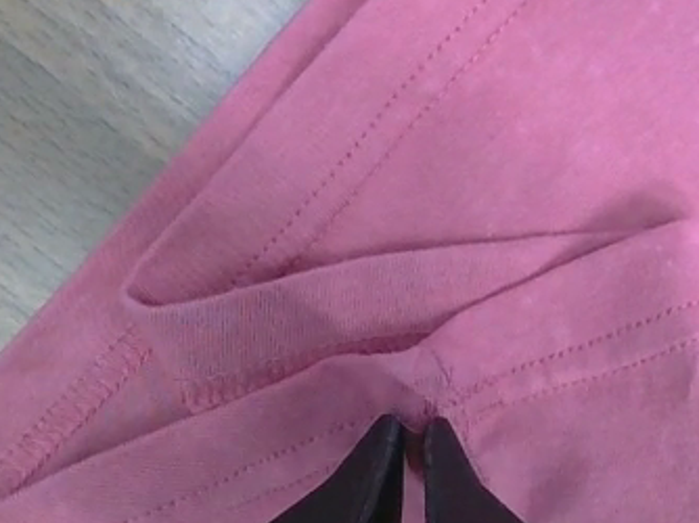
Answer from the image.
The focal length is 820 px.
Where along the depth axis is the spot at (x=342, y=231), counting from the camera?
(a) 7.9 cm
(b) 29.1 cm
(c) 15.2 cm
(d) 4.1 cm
(c) 15.2 cm
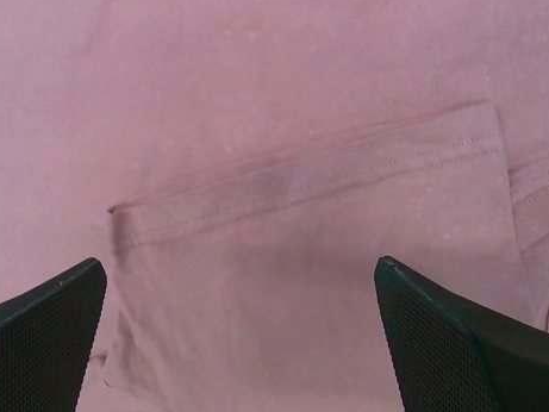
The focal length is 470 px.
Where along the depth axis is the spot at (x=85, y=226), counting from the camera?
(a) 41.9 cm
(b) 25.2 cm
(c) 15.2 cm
(b) 25.2 cm
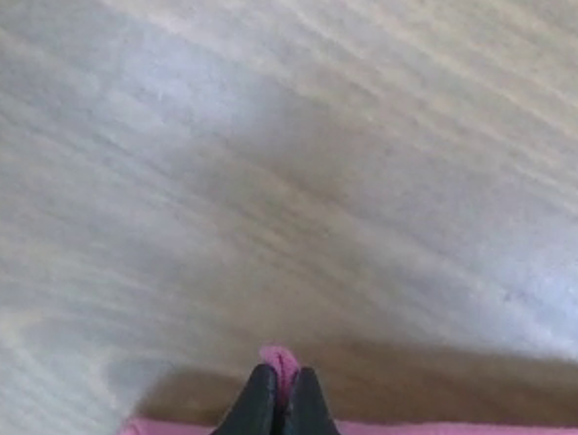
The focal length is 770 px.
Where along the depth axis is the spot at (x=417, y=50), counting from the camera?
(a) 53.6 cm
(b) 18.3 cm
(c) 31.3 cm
(b) 18.3 cm
